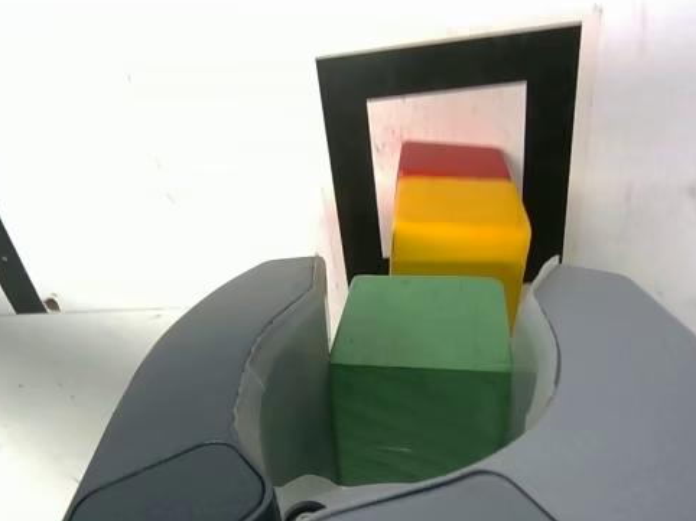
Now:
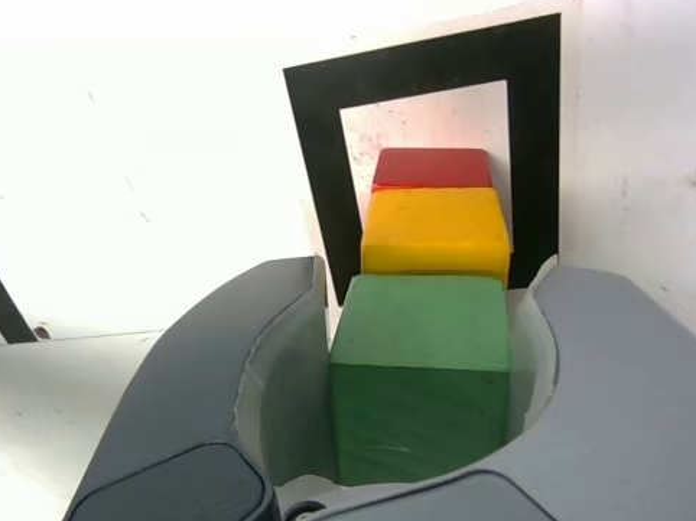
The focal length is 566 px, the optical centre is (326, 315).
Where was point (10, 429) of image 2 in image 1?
[10, 401]
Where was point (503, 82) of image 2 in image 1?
[523, 84]
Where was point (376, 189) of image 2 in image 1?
[396, 180]
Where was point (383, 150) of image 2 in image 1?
[405, 143]
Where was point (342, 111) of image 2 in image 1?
[369, 102]
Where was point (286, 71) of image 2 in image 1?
[318, 61]
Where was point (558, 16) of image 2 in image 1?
[579, 27]
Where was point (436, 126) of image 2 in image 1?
[457, 123]
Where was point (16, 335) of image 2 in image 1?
[26, 306]
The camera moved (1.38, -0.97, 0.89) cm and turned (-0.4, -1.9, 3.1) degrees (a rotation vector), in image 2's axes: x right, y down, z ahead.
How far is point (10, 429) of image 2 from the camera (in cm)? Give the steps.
Match in image 1: (10, 401)
Lens distortion: small
With the camera's turn undone = (10, 401) rotated by (0.4, 1.9, -3.1) degrees = (39, 412)
Shift in x = 39 - 10 = 29 px
Pixels from centre = 39 - 326 = -287 px
Depth = (focal length * move right - pixels from centre * move ahead) / shift = (566 * 1.38 - (-287) * 0.89) / 29 = (781.08 - (-255.43)) / 29 = 1036.51 / 29 = 35.7 cm
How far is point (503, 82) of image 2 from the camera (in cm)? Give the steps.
Match in image 1: (523, 84)
Lens distortion: small
With the camera's turn undone = (523, 84) rotated by (0.4, 1.9, -3.1) degrees = (532, 66)
Shift in x = 532 - 503 = 29 px
Pixels from centre = 532 - 326 = 206 px
Depth = (focal length * move right - pixels from centre * move ahead) / shift = (566 * 1.38 - 206 * 0.89) / 29 = (781.08 - 183.34) / 29 = 597.74 / 29 = 20.6 cm
